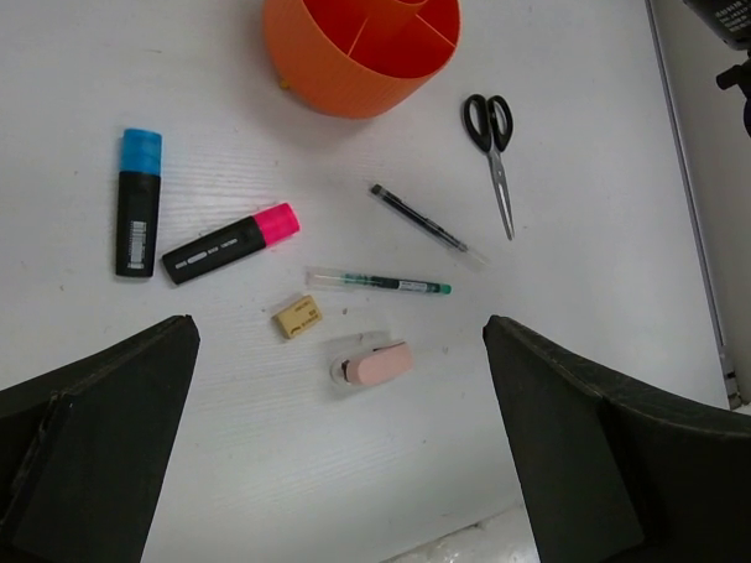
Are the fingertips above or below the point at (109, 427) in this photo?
above

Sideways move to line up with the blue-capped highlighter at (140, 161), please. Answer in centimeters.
14.6 to the left

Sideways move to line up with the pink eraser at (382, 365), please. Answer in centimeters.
2.4 to the right

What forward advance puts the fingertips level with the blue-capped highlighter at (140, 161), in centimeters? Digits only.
19.0

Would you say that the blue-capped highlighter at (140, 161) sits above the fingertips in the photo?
yes

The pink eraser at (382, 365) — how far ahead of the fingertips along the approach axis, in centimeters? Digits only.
10.0

